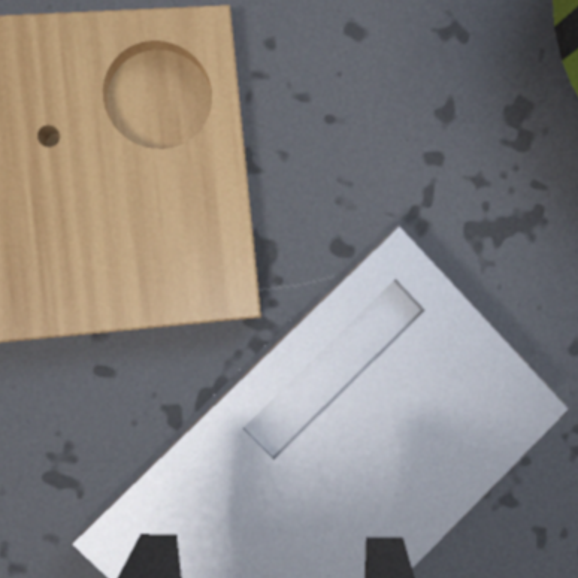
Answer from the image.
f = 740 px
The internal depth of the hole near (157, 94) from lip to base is 6 mm.
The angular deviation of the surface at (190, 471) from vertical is 90°.
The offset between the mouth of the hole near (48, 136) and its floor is 8 mm.
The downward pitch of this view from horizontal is 85°.
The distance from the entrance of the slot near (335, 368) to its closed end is 5 mm.
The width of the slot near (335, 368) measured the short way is 10 mm.
